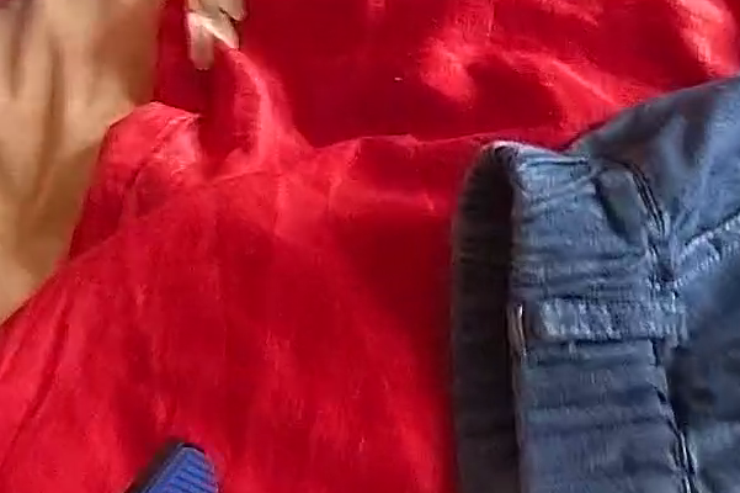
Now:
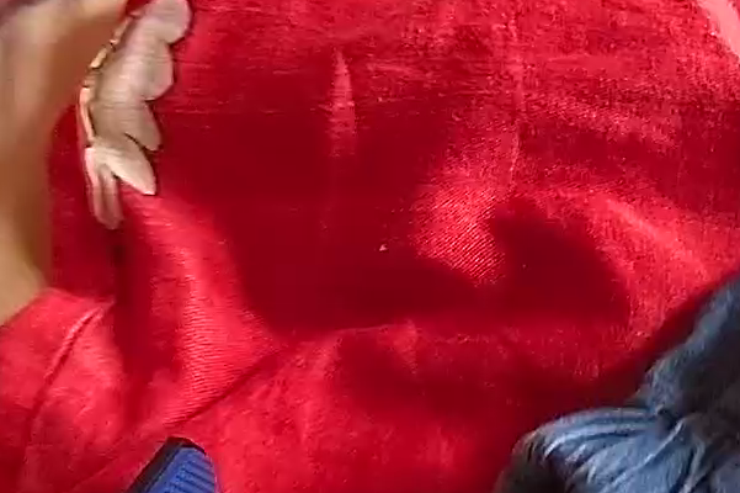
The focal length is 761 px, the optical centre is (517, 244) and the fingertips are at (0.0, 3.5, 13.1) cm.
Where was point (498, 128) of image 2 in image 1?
[479, 3]
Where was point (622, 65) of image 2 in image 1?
out of view
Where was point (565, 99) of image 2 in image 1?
out of view
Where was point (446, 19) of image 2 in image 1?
out of view
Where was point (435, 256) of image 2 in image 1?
[432, 85]
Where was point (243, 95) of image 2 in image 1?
out of view
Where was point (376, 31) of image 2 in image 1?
out of view
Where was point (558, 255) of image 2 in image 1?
[516, 90]
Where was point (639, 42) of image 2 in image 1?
out of view
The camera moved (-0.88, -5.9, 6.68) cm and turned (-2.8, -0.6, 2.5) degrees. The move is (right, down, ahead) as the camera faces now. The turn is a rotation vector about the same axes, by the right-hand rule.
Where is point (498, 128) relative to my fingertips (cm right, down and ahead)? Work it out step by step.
In image 1: (479, 3)
Lens distortion: small
Corrected for the turn = (479, 3) rotated by (2.8, 0.6, -2.5) degrees = (475, -37)
Parallax in y = -37 - 128 = -165 px
Pixels from centre = -37 - 244 = -281 px
Depth = (focal length * move down - pixels from centre * move ahead) / parallax = (761 * (-5.9) - (-281) * 6.68) / (-165) = (-4489.9 - (-1877.08)) / (-165) = -2612.82 / (-165) = 15.8 cm
Right of the camera = (x - centre x) * depth / focal length = (498 - 517) * 15.8 / 761 = -0.4 cm
Down from the camera = (y - centre y) * depth / focal length = (128 - 244) * 15.8 / 761 = -2.4 cm
Offset = (right, down, depth) - fingertips = (-0.4, -2.4, 15.8) - (0.0, 3.5, 13.1) = (-0.4, -5.9, 2.7) cm
Between the fingers? no
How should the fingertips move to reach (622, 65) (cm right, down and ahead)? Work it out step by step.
In image 1: out of view, so can't triangulate
Depth ≈ 15.6 cm
Right of the camera = (x - centre x) * depth / focal length = (622 - 517) * 15.6 / 761 = 2.2 cm
Down from the camera = (y - centre y) * depth / focal length = (65 - 244) * 15.6 / 761 = -3.7 cm
Offset = (right, down, depth) - fingertips = (2.2, -3.7, 15.6) - (0.0, 3.5, 13.1) = (2.2, -7.2, 2.5) cm
Between the fingers? no
